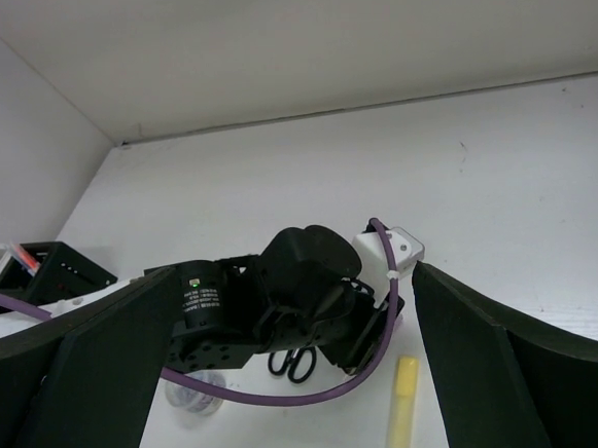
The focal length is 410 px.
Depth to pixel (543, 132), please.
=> 58.1 cm.
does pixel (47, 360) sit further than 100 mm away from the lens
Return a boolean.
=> False
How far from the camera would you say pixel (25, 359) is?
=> 7.1 cm.
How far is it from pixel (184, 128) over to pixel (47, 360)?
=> 94.9 cm.
